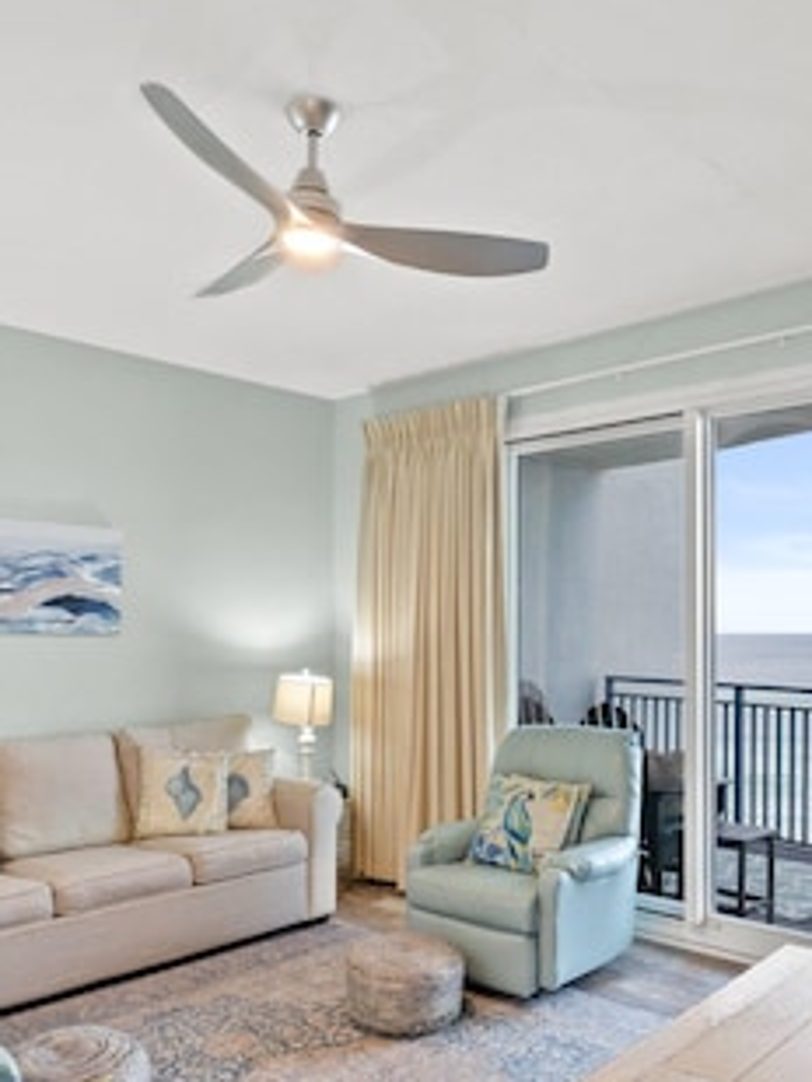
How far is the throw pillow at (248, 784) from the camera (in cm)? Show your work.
Edge pixels: (250, 749), (252, 829)
Physical span ≈ 36.3 cm
Span in the image = √((252 − 250)² + (829 − 749)²) = 80 px
Focal length ≈ 960 px
Depth = focal length × physical span ÷ span in the image = 960 × 36.3 ÷ 80 = 435.6 cm
